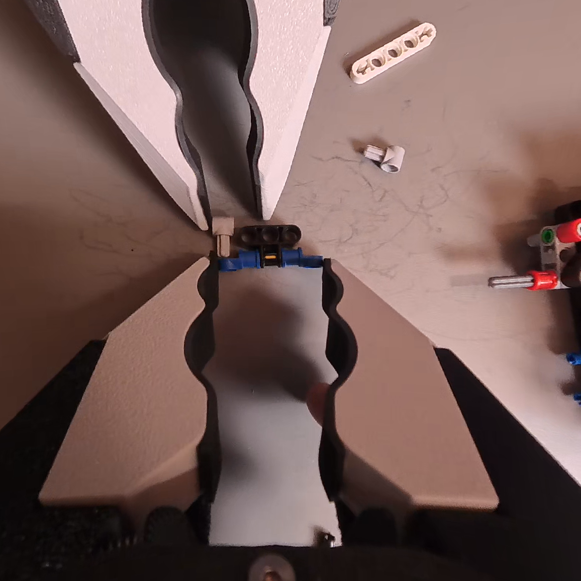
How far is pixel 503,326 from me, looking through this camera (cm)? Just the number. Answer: 17
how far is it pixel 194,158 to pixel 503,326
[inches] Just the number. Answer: 5
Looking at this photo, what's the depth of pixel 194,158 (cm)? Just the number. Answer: 13
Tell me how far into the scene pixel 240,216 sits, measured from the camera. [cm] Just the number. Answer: 16
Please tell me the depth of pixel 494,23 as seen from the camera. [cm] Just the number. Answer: 18
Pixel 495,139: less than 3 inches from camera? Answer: No
